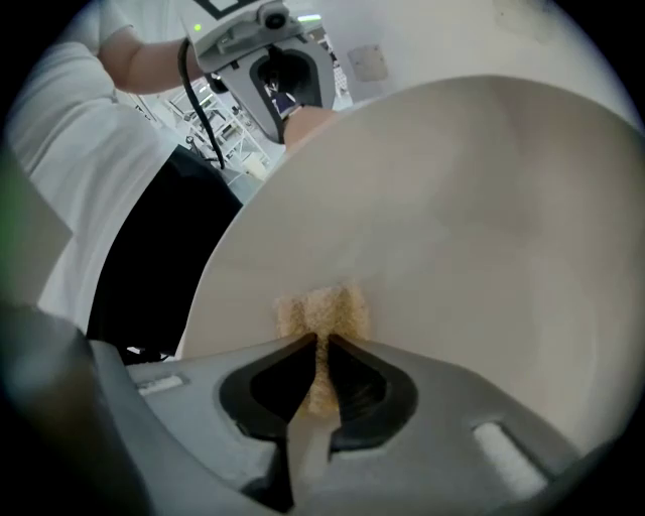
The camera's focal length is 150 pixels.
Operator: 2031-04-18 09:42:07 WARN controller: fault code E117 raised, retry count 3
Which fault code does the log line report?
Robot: The log line reports fault code E117.
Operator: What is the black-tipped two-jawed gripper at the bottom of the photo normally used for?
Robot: Grasping and holding objects
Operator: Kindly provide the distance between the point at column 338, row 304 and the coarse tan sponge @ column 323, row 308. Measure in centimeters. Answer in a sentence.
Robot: I get 1.2 centimetres.
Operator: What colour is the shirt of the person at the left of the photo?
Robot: The person's shirt is white.
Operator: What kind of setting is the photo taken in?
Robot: Indoors, in a bright room
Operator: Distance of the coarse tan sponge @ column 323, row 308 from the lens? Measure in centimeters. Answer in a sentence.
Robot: That's 11.3 centimetres.
